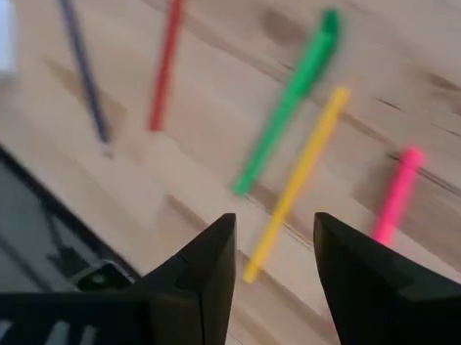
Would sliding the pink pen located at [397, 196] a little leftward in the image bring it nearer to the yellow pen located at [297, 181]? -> Yes
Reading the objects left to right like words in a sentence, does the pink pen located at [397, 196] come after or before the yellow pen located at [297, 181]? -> After
